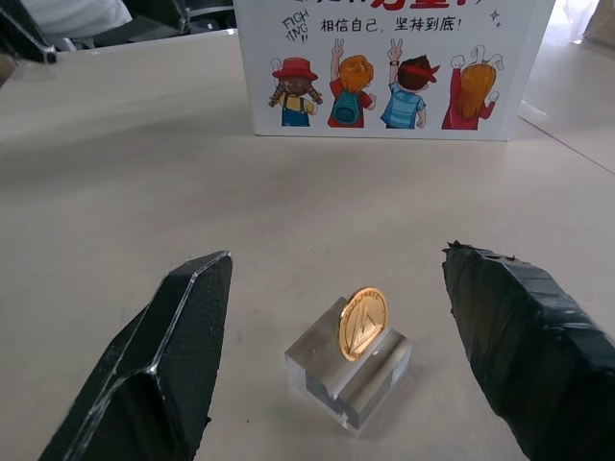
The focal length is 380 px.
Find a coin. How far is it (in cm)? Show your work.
Position in the image: (363, 317)
Edge pixels: (339, 347), (383, 293)
Apparent size = √((383 − 339)² + (347 − 293)²) = 70 px
Actual size ≈ 2.2 cm
Distance from the camera = focal length × actual size ÷ apparent size = 380 × 2.2 ÷ 70 = 11.9 cm
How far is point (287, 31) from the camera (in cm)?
21.8
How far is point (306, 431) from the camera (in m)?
0.13
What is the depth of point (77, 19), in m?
0.87
